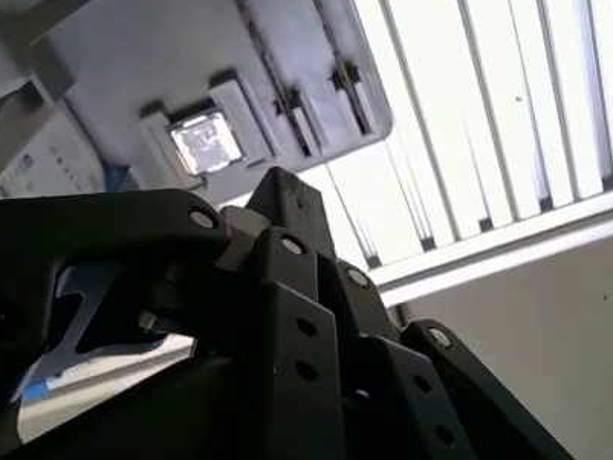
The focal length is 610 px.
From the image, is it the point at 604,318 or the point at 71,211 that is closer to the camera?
the point at 71,211

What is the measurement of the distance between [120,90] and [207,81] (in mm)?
52

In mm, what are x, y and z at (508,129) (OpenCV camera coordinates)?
(122, -62, 378)

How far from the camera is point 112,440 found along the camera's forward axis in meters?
0.07

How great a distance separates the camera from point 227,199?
0.39 metres

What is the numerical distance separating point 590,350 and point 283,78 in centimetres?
33.0

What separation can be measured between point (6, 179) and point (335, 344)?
231 mm

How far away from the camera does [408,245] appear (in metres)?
0.42

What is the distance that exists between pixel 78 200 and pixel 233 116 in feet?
0.86

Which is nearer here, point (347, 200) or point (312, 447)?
point (312, 447)

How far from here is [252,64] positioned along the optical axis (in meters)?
0.34

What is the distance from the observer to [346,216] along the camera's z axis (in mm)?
405

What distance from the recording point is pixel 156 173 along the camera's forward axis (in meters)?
0.37

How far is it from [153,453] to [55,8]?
0.24 metres

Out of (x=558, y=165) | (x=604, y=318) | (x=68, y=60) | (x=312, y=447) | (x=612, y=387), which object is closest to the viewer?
(x=312, y=447)

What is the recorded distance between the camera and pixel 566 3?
0.34m

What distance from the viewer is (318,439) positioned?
7.2 centimetres

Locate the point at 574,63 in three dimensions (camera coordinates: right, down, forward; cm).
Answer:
(15.3, -9.6, 35.8)

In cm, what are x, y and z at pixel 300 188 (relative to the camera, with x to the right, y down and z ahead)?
(-0.2, -1.0, 15.4)

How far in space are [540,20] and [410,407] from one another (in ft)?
1.04

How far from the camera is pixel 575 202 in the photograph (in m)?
0.41

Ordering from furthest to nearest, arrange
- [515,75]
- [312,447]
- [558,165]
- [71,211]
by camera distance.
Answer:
[558,165] → [515,75] → [71,211] → [312,447]

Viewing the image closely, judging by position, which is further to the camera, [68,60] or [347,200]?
[347,200]
